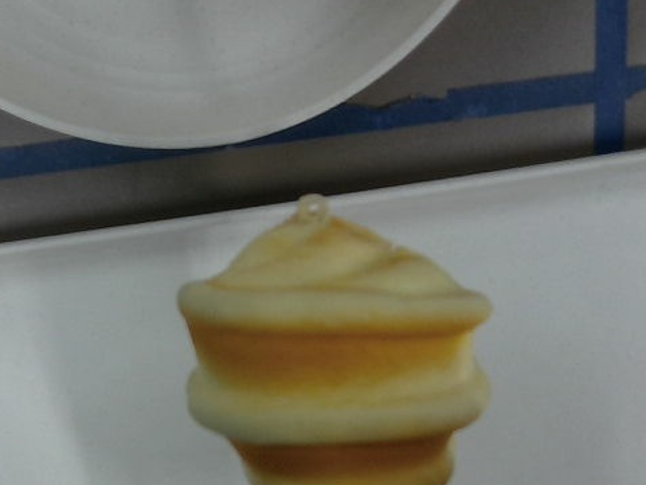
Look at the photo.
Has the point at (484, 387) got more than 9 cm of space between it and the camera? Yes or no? yes
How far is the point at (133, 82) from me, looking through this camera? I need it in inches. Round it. Roughly 7 in from the viewpoint.
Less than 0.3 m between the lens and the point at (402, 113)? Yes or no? yes
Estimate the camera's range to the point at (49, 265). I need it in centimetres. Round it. Looks like 21 cm.
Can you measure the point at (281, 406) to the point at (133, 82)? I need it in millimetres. Just about 114 mm.
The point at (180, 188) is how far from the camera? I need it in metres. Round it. I'd say 0.20 m.
